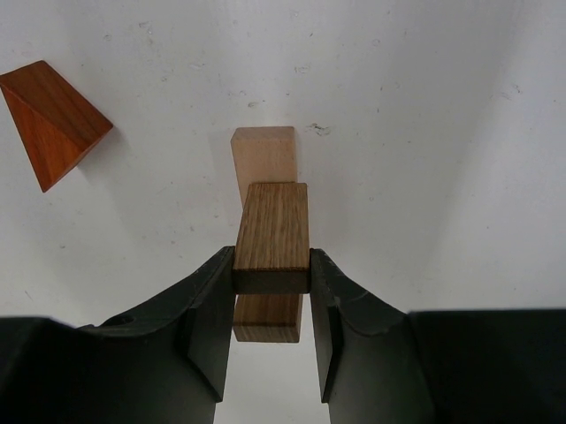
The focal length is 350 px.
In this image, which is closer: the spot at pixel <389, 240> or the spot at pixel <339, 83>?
the spot at pixel <339, 83>
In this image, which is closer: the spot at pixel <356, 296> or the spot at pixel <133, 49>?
the spot at pixel <356, 296>
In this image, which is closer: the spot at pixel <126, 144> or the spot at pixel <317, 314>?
the spot at pixel <317, 314>
